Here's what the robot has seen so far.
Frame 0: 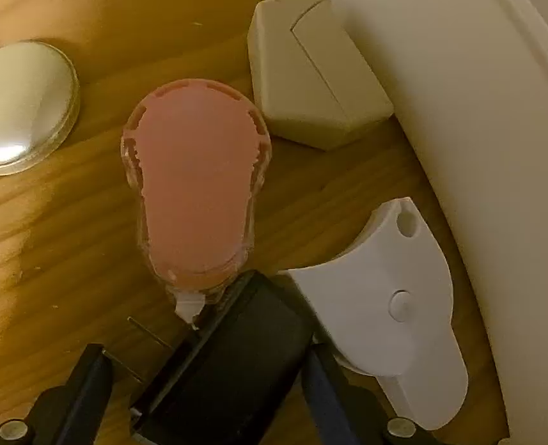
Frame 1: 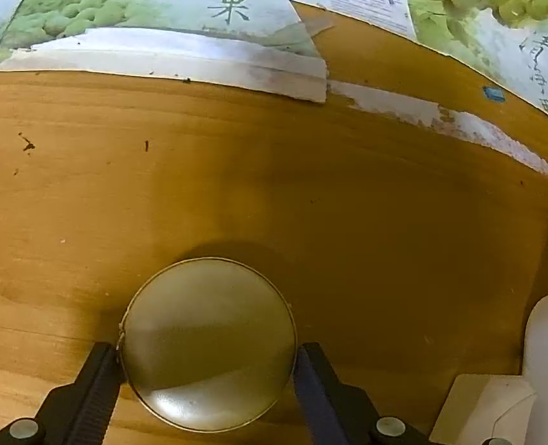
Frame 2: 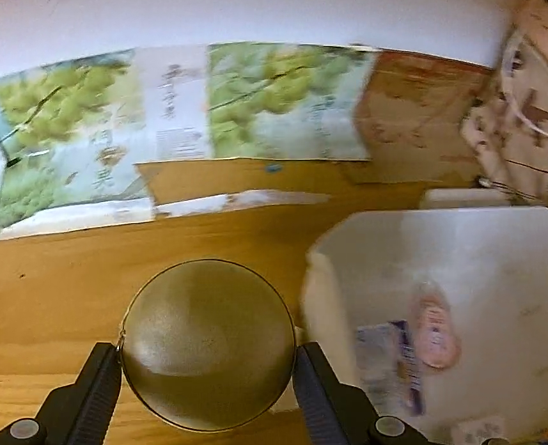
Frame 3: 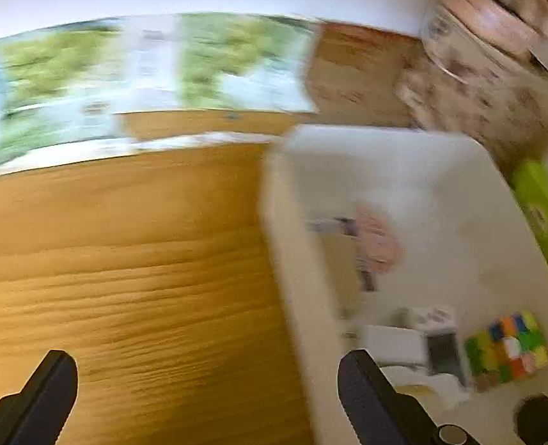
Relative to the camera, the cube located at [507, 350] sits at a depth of 28.5 centimetres.
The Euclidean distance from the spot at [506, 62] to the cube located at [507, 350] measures 29.9 centimetres.
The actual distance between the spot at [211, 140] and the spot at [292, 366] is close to 24.1 centimetres.
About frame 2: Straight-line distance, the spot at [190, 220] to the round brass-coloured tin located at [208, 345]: 23.5 centimetres.
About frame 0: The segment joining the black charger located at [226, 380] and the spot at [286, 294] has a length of 3.1 centimetres.
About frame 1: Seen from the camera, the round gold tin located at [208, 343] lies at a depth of 10.5 centimetres.
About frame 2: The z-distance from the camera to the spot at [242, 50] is 31.3 centimetres.
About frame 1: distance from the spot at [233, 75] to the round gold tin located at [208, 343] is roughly 11.0 centimetres
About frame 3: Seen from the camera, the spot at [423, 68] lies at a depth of 47.9 centimetres.
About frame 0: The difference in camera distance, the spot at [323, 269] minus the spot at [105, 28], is -2.1 centimetres.
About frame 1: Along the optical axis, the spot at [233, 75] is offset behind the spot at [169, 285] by 4.7 centimetres.
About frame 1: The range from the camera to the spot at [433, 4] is 20.7 centimetres.
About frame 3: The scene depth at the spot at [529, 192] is 44.3 centimetres.
